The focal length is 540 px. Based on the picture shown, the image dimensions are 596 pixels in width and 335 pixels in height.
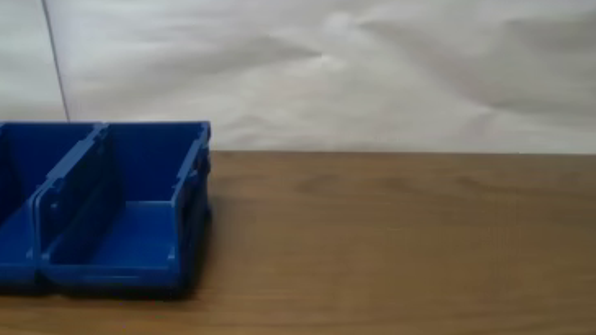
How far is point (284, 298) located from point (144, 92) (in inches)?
12.21

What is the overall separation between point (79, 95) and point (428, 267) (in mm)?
413

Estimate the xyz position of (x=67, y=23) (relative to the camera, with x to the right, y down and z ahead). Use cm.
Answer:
(-23.8, -14.8, 55.3)

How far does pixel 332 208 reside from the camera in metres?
0.50

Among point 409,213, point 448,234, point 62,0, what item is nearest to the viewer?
point 448,234

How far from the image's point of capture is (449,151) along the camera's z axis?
0.61 metres

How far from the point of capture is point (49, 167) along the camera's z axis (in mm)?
483

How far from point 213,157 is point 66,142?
0.17m

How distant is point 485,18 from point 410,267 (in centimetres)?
27.6

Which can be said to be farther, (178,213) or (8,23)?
(8,23)

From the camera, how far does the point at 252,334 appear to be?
0.35m

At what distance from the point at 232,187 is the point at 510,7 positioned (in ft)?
1.05

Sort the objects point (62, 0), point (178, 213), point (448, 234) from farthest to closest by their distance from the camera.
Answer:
1. point (62, 0)
2. point (448, 234)
3. point (178, 213)

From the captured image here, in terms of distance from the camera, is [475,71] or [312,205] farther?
[475,71]

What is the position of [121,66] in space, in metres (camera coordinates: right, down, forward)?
(-0.188, -0.107, 0.571)

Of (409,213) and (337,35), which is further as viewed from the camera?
(337,35)

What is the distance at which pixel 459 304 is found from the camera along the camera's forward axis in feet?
1.23

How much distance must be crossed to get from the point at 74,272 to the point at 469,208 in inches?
13.60

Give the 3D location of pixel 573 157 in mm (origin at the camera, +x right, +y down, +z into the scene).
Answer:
(300, -9, 604)

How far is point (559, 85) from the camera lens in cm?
57.7

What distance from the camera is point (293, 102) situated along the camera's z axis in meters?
0.58

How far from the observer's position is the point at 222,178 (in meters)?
0.55

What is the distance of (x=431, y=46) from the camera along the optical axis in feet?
1.84
